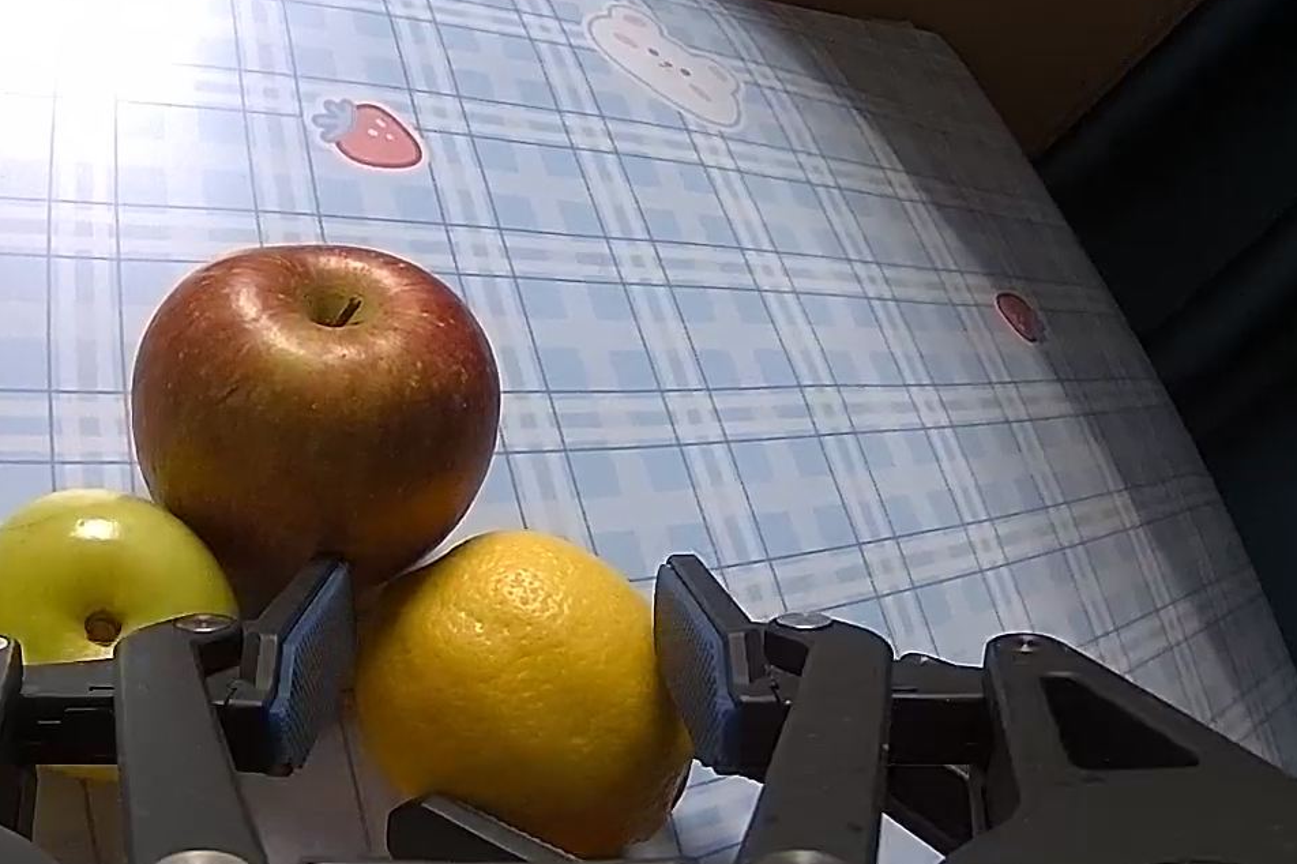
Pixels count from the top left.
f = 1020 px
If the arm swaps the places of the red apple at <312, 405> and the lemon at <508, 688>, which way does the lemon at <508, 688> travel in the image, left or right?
Left
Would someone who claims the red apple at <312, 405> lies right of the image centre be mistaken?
Yes
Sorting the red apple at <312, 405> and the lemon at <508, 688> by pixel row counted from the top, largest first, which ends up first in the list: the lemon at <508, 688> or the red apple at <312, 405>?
The lemon
